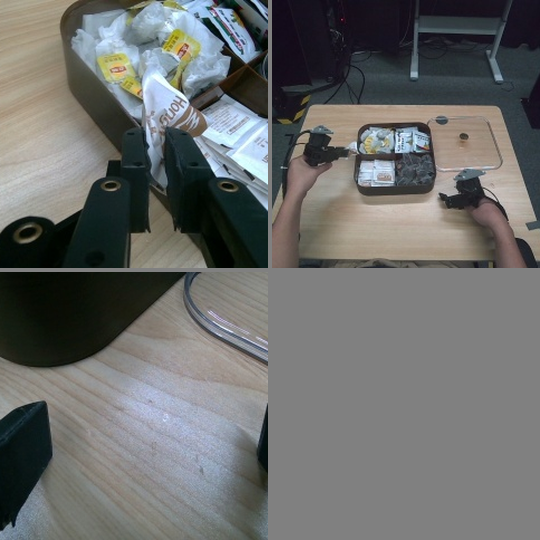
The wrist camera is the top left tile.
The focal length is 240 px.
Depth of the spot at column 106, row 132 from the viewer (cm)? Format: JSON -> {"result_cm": 21.1}
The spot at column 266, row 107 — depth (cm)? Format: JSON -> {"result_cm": 22.2}
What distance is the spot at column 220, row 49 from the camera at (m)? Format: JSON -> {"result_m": 0.220}
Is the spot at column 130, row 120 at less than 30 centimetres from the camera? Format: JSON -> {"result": true}
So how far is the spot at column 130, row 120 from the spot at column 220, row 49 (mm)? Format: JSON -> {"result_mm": 121}
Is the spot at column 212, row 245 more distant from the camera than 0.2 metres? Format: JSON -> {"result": false}
